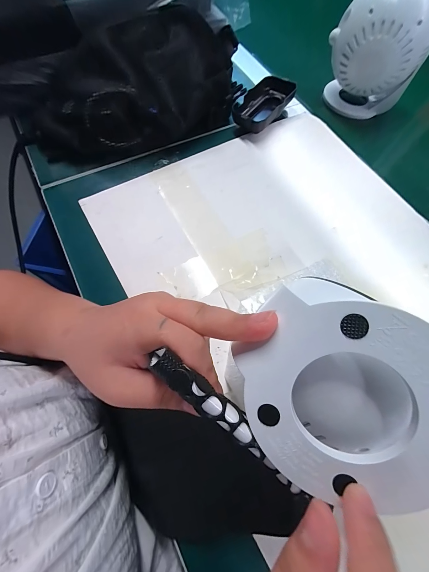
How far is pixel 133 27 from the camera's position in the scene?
30.0 cm

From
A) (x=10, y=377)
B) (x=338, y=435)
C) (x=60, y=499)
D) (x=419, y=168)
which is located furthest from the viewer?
(x=419, y=168)

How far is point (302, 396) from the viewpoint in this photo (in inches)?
5.12

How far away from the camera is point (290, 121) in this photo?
1.162 feet

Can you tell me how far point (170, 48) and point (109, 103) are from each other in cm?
11.0

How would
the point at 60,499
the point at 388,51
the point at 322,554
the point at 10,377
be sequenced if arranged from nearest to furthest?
the point at 322,554, the point at 60,499, the point at 10,377, the point at 388,51

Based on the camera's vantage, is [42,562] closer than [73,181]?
Yes

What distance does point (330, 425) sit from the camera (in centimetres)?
12.6

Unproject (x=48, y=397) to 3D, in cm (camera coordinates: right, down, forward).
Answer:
(-12.7, 8.5, 18.9)

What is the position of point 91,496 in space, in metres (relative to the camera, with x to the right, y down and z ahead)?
(-0.087, 0.149, 0.176)

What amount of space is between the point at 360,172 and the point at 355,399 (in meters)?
0.29

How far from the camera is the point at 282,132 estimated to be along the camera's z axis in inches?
13.57

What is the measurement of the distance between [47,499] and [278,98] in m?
0.51

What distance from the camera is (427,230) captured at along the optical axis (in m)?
0.29

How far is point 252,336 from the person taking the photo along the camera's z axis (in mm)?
121

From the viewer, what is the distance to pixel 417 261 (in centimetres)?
28.0

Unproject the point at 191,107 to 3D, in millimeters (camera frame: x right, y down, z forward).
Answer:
(-30, -227, 317)

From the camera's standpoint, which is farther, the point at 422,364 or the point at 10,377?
the point at 10,377

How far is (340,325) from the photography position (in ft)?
0.35

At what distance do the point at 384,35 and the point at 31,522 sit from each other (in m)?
0.54

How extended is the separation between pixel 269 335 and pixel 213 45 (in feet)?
1.38

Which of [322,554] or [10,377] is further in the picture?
[10,377]

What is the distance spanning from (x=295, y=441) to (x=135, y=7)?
45.8cm
